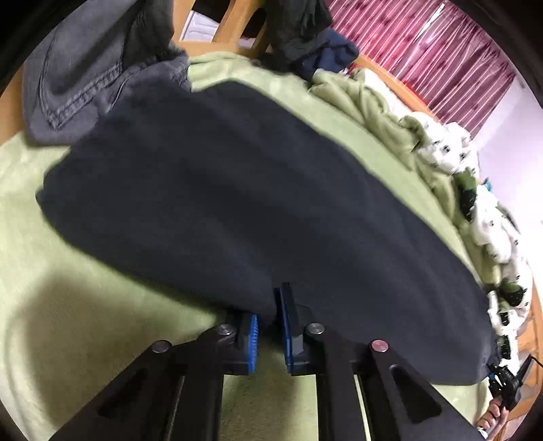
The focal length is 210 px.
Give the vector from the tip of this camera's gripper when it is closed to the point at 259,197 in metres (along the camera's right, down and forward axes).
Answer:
(-0.006, -0.061, 0.012)

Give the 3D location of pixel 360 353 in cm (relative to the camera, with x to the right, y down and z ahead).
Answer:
(3.4, 4.4, 6.4)

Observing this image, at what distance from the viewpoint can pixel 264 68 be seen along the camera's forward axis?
19.92 inches

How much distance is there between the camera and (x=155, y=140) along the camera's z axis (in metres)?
0.121

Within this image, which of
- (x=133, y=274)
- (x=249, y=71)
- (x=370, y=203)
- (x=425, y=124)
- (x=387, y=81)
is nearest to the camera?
(x=133, y=274)

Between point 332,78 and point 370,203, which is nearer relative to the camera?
point 370,203

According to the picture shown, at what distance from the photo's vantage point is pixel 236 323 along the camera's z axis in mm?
84

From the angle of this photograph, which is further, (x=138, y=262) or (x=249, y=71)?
(x=249, y=71)

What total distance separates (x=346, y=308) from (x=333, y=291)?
0.016 meters

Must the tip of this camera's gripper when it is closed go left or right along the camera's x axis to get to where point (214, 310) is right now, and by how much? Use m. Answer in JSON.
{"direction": "left", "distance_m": 0.026}

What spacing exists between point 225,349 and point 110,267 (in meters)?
0.067

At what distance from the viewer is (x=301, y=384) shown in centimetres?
8.5

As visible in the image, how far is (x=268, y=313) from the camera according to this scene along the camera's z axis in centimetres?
9.8

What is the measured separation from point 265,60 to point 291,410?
800 millimetres

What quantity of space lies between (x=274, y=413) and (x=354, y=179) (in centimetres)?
25.8

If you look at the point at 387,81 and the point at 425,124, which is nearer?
the point at 425,124

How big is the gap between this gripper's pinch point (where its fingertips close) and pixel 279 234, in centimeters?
3.7

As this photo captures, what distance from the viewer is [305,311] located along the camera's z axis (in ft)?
0.298

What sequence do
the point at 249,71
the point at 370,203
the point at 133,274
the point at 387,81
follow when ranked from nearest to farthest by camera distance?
the point at 133,274, the point at 370,203, the point at 249,71, the point at 387,81

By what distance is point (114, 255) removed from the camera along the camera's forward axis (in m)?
0.082

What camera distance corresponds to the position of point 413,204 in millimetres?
357

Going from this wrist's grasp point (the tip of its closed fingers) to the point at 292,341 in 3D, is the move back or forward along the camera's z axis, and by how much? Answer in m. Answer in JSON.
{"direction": "back", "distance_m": 0.060}

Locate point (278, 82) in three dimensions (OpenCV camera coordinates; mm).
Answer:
(25, -388, 424)

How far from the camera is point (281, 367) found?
89mm

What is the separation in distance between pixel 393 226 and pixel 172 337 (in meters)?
0.262

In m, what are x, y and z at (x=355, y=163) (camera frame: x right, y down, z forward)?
(0.133, -0.110, 0.284)

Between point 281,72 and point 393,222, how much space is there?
657 mm
